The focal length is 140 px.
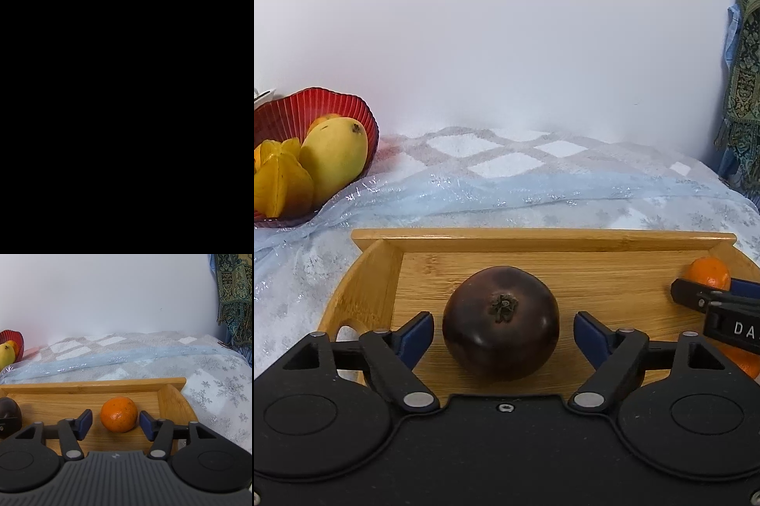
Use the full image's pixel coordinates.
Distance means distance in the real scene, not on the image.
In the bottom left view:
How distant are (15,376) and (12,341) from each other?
0.14m

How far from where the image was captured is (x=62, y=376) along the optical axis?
0.916 ft

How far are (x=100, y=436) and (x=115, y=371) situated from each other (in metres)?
0.14

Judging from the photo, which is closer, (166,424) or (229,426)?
(166,424)

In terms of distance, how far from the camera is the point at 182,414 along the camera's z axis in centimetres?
14.8

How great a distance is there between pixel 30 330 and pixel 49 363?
1.107 feet

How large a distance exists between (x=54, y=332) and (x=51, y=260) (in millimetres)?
297

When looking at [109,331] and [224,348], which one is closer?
[224,348]

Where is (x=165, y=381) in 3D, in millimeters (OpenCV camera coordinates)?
(56, 2, 201)

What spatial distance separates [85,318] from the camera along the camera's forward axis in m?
0.48

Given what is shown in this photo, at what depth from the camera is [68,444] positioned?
6.3 cm

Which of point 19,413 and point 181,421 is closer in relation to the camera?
point 181,421

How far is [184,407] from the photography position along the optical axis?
0.15 m

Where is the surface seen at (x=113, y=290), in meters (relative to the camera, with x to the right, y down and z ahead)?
(-0.038, -0.307, 0.425)

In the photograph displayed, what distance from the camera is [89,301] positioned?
0.45 meters

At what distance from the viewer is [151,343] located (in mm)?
381

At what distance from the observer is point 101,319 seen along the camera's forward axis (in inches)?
19.30

